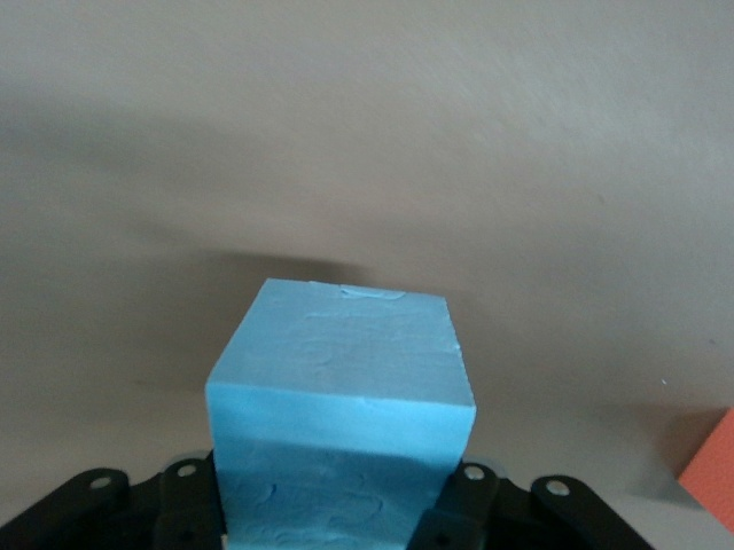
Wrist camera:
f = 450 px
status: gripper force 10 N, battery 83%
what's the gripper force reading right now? the gripper force is 10 N.
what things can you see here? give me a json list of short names ["blue block", "red block", "black gripper fingers"]
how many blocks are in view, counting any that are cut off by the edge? two blocks
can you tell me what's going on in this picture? a black gripper has its fingers on either side of a blue block on a plain greyish surface, with part of a red block at the right edge.
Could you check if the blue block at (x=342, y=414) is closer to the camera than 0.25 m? yep
